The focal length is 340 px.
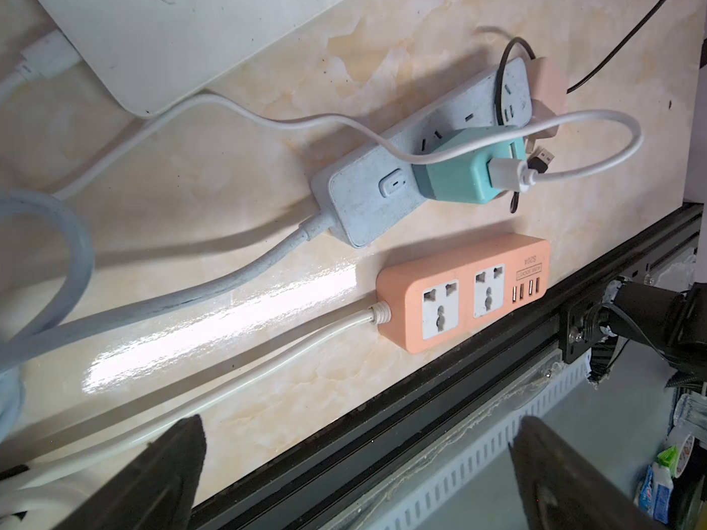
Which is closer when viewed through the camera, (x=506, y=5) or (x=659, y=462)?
(x=506, y=5)

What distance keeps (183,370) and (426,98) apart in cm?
21.3

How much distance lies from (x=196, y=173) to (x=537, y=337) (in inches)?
13.51

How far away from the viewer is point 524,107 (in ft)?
0.780

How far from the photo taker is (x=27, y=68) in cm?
12.0

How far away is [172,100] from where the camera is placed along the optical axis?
14.0 centimetres

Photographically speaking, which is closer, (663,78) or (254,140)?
(254,140)

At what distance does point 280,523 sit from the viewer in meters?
0.228

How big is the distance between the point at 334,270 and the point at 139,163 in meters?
0.115

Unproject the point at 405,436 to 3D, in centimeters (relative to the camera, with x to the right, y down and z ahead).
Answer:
(4.2, 12.7, 27.6)

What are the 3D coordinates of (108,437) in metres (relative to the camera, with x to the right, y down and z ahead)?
(-0.120, 0.078, 0.168)

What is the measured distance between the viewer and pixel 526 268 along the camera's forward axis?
27.0cm

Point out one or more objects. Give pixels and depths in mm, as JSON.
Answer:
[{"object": "white laptop", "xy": [180, 9], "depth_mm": 134}]

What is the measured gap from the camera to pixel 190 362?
7.09 inches

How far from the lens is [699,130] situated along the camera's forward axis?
0.526m

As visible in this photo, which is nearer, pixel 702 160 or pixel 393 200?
pixel 393 200

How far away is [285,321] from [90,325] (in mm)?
97

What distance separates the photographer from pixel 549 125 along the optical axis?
0.144 m
